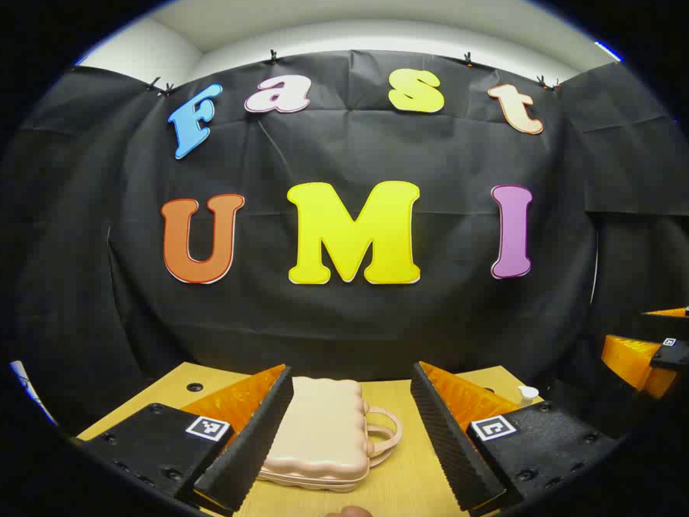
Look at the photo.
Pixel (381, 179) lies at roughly 60 centimeters from the camera.
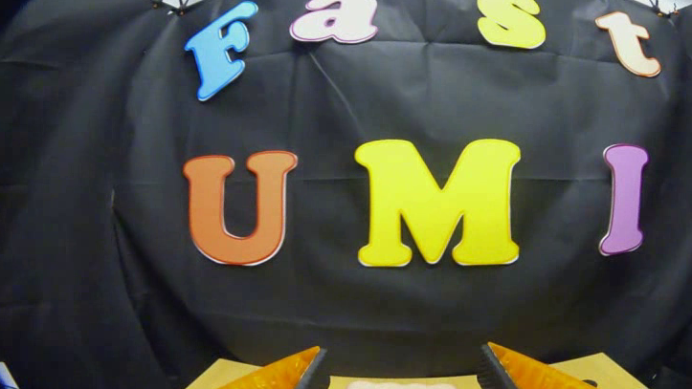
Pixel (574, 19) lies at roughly 53 centimeters from the camera.
